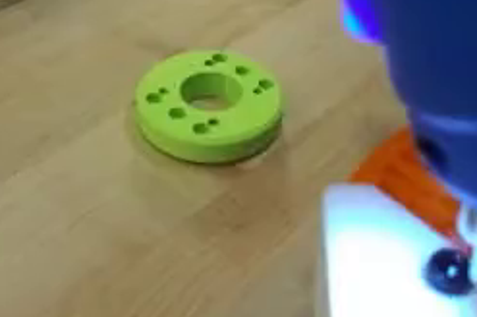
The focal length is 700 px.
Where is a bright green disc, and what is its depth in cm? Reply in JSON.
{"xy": [209, 109], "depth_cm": 43.6}
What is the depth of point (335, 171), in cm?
41.0
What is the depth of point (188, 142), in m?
0.39
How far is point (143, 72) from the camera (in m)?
0.46
